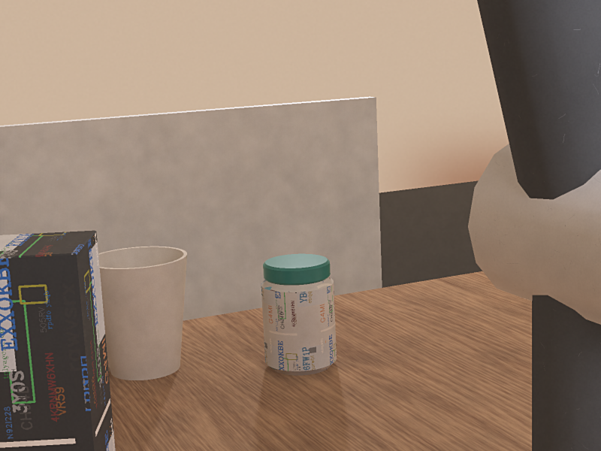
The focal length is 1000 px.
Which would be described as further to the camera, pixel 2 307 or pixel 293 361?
pixel 293 361

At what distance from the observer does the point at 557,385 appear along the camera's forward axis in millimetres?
460

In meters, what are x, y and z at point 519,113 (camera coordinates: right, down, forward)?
(0.095, -0.049, 0.434)

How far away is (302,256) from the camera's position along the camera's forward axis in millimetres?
896

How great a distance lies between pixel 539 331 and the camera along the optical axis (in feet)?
1.534

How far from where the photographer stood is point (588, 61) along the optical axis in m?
0.410

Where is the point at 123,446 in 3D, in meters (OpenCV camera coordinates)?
(-0.131, 0.163, 0.741)

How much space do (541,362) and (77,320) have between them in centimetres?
26.3

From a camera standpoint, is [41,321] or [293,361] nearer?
[41,321]

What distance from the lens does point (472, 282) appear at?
115.9cm

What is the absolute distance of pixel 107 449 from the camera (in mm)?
633

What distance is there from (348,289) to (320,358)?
0.646 meters

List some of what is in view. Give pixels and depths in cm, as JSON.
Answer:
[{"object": "jar", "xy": [298, 314], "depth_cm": 85.7}, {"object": "cup", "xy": [143, 310], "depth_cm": 86.0}]

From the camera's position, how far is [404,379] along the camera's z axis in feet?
2.793

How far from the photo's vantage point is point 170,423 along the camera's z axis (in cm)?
77.9

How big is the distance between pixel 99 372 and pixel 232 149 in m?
0.808

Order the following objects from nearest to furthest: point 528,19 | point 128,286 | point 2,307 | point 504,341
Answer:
point 528,19
point 2,307
point 128,286
point 504,341

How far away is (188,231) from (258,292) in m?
0.143
